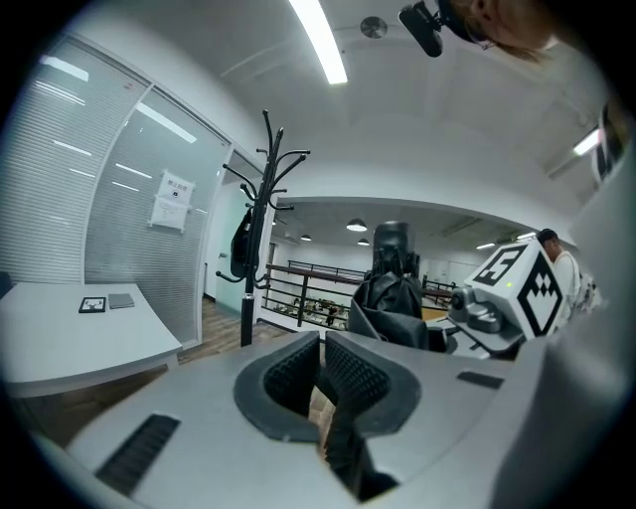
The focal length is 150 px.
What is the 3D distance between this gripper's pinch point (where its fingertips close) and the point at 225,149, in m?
2.049

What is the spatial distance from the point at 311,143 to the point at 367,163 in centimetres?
105.7

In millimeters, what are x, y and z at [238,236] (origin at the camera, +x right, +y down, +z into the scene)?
(-323, -72, 555)

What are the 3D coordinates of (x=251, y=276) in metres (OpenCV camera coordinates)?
(-0.252, 0.086, 0.536)

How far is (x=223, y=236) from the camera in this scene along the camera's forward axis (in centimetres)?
248.1

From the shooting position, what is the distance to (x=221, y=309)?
229.5 centimetres

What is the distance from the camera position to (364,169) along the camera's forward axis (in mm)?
1935

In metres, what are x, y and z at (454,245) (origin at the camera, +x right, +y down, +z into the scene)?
(4.342, -0.290, 3.798)

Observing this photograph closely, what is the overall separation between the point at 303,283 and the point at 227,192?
2.332m

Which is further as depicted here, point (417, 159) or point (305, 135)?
point (305, 135)

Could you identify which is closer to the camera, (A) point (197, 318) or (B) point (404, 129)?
(A) point (197, 318)

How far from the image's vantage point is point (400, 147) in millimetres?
1755

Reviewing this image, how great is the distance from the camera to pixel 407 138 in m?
1.713

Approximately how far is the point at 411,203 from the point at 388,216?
176.3cm

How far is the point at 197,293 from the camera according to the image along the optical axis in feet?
4.225

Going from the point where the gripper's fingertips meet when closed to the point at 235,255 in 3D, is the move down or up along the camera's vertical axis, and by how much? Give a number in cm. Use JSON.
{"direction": "up", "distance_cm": 4.6}

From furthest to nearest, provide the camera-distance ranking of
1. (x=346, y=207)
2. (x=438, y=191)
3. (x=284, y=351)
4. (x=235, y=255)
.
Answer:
(x=346, y=207) > (x=438, y=191) > (x=235, y=255) > (x=284, y=351)

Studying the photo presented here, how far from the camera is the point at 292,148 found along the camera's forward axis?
2345 millimetres

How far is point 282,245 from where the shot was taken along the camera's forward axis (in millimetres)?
4460

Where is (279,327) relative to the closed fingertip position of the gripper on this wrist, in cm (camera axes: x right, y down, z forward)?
(-62.2, 111.2, 208.0)

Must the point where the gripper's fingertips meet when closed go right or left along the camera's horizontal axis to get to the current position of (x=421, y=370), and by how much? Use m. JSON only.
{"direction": "right", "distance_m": 0.035}

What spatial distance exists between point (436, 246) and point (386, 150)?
3697mm

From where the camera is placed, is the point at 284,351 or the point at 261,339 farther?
the point at 261,339

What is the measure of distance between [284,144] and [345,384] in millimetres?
3034

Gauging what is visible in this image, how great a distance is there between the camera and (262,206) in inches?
21.46

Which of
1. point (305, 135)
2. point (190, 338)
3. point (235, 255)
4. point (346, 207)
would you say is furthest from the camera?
point (346, 207)

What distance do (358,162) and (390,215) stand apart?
1.866 m
